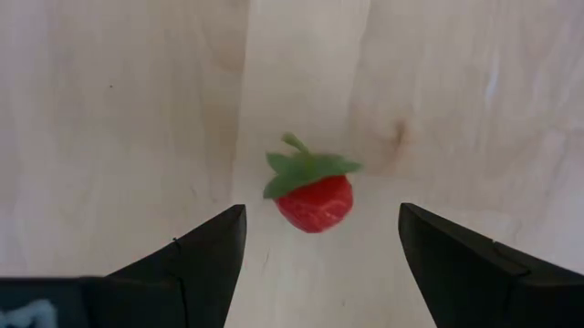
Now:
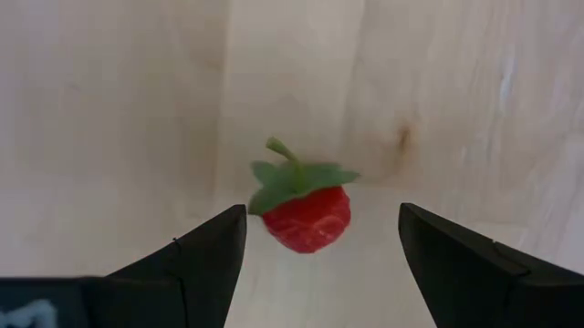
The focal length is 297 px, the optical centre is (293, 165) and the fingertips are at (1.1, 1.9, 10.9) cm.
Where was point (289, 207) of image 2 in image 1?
[299, 192]
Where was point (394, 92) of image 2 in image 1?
[392, 91]
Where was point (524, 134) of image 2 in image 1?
[507, 131]
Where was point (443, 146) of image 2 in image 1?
[435, 141]
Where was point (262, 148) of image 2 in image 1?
[277, 140]
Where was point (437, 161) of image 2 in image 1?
[430, 155]
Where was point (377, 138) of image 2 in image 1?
[377, 133]
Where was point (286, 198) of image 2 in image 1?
[297, 184]
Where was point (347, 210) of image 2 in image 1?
[350, 195]
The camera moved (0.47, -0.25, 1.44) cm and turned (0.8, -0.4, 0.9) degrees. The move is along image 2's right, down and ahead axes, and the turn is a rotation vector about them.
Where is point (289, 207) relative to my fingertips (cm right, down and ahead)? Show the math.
In image 1: (299, 192)
Lens distortion: small, but the shift is too small to rely on once the turn is undone
Estimated depth ≈ 9.8 cm
Right of the camera = (x − centre x) × depth ÷ focal length = (289 − 293) × 9.8 ÷ 297 = -0.1 cm
Down from the camera = (y − centre y) × depth ÷ focal length = (207 − 165) × 9.8 ÷ 297 = 1.4 cm
Offset = (right, down, depth) − fingertips = (-0.1, 1.4, 9.8) − (1.1, 1.9, 10.9) = (-1.2, -0.5, -1.1) cm
If I closed now, would that point be between the fingertips? yes
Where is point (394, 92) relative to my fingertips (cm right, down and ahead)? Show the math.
In image 1: (392, 91)
Lens distortion: small
With the camera's turn undone = (392, 91) rotated by (-0.8, 0.4, -0.9) degrees = (393, 94)
Shift in y = 94 − 92 = 2 px, too small to triangulate
Estimated depth ≈ 11.2 cm
Right of the camera = (x − centre x) × depth ÷ focal length = (394 − 293) × 11.2 ÷ 297 = 3.8 cm
Down from the camera = (y − centre y) × depth ÷ focal length = (92 − 165) × 11.2 ÷ 297 = -2.8 cm
Offset = (right, down, depth) − fingertips = (3.8, -2.8, 11.2) − (1.1, 1.9, 10.9) = (2.7, -4.7, 0.3) cm
If I closed now, would that point be between the fingertips? no
